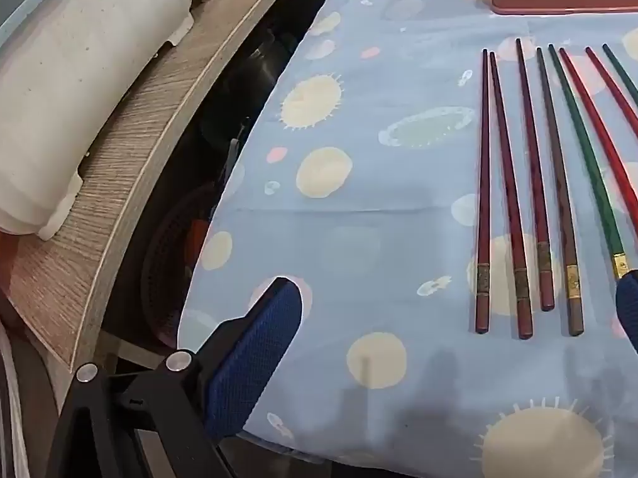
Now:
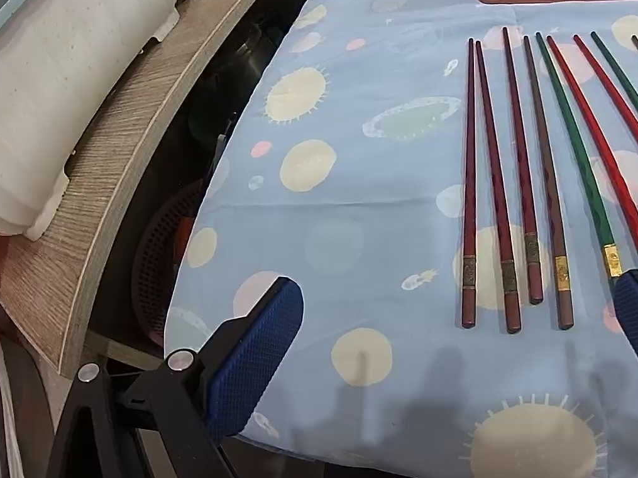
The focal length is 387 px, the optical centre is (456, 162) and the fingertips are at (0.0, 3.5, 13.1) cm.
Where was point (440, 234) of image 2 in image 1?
[452, 241]
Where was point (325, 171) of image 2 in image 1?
[342, 178]
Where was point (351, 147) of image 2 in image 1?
[366, 155]
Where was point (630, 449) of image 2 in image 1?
[634, 452]
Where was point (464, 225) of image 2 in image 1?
[478, 234]
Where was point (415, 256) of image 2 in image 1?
[428, 262]
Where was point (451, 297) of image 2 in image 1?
[464, 303]
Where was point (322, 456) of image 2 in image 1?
[329, 456]
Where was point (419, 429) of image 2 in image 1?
[427, 430]
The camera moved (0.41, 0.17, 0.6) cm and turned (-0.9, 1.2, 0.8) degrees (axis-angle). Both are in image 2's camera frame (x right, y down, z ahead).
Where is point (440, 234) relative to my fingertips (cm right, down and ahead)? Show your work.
Match in image 1: (452, 241)
Lens distortion: small
Without the rotation = (452, 241) rotated by (0.9, -1.2, -0.8) degrees = (445, 235)
Disparity in x = 445 − 440 = 5 px, too small to triangulate
Estimated depth ≈ 22.6 cm
Right of the camera = (x − centre x) × depth / focal length = (440 − 456) × 22.6 / 387 = -0.9 cm
Down from the camera = (y − centre y) × depth / focal length = (234 − 162) × 22.6 / 387 = 4.2 cm
From the fingertips = (right, down, depth) − fingertips = (-0.9, 4.2, 22.6) − (0.0, 3.5, 13.1) = (-0.9, 0.7, 9.5) cm
Between the fingers? no
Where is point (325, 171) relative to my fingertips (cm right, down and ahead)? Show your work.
Match in image 1: (342, 178)
Lens distortion: small
Without the rotation = (342, 178) rotated by (0.9, -1.2, -0.8) degrees = (333, 174)
Disparity in x = 333 − 325 = 8 px, too small to triangulate
Estimated depth ≈ 26.9 cm
Right of the camera ≈ -9.4 cm
Down from the camera ≈ 0.6 cm
From the fingertips = (right, down, depth) − fingertips = (-9.4, 0.6, 26.9) − (0.0, 3.5, 13.1) = (-9.4, -2.9, 13.8) cm
Between the fingers? no
